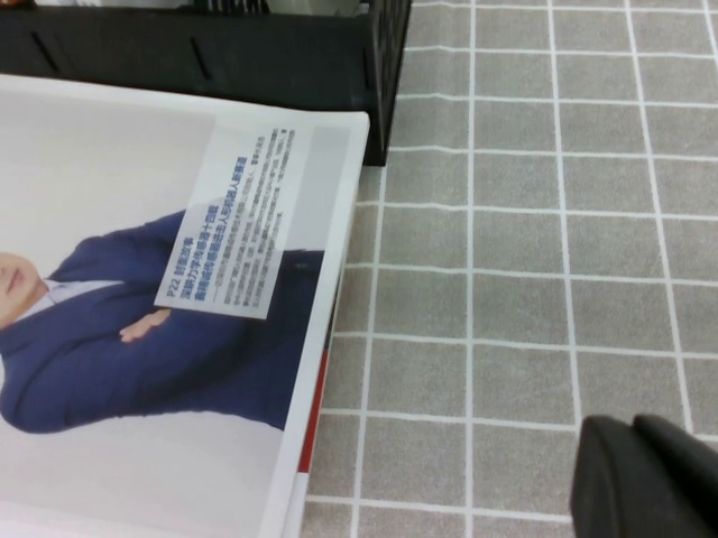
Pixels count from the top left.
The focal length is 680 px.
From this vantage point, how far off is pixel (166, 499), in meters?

about 0.268 meters

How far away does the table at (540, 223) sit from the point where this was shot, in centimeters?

about 37.0 centimeters

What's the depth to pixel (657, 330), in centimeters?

about 33.7 centimeters

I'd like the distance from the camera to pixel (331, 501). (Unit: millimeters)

about 304 millimeters

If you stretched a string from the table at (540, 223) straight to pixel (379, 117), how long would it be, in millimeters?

about 104 millimeters

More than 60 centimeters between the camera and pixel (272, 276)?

no

